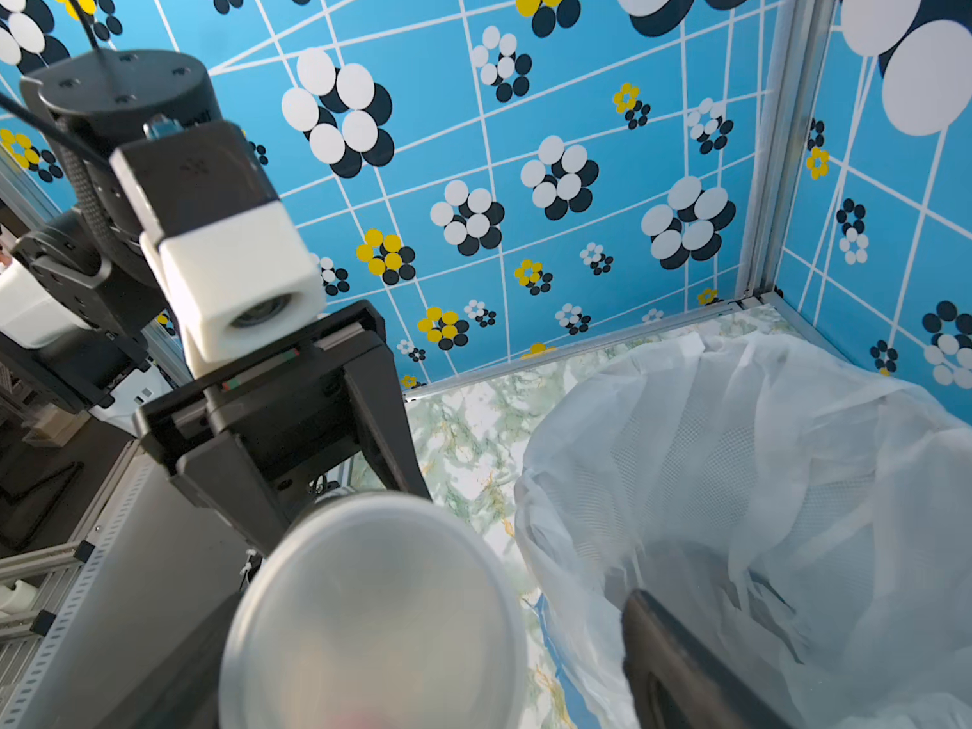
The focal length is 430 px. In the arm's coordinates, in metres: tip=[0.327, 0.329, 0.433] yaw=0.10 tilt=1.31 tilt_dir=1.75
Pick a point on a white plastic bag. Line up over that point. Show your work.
White plastic bag: at (763, 482)
Spot straight below the gripper: (429, 615)
Error right in the picture: about 0.204 m
Error up in the picture: about 0.163 m
Picture right, in the arm's axes = (cos(yaw), sin(yaw)) = (cos(0.10), sin(0.10)) = (0.995, 0.100)
Picture up, in the arm's axes = (-sin(yaw), cos(yaw)) = (-0.100, 0.995)
Move = error right * picture right + error up * picture up = 0.204 * (0.995, 0.100) + 0.163 * (-0.100, 0.995) = (0.187, 0.183) m
Target = tip + move = (0.327, 0.329) + (0.187, 0.183) = (0.514, 0.512) m
Length of the move = sqrt(0.187^2 + 0.183^2) = 0.262 m
Lined up before the move (within 0.02 m)? 0.262 >= 0.02, so no
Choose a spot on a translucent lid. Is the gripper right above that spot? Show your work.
Translucent lid: at (374, 655)
Spot straight below the gripper: (429, 615)
Error right in the picture: about -0.005 m
Error up in the picture: about -0.013 m
Picture right, in the arm's axes = (cos(yaw), sin(yaw)) = (cos(0.10), sin(0.10)) = (0.995, 0.100)
Picture up, in the arm's axes = (-sin(yaw), cos(yaw)) = (-0.100, 0.995)
Move = error right * picture right + error up * picture up = -0.005 * (0.995, 0.100) + (-0.013) * (-0.100, 0.995) = (-0.004, -0.013) m
Target = tip + move = (0.327, 0.329) + (-0.004, -0.013) = (0.323, 0.316) m
Length of the move = sqrt((-0.004)^2 + (-0.013)^2) = 0.014 m
Lined up (within 0.02 m)? 0.014 < 0.02, so yes
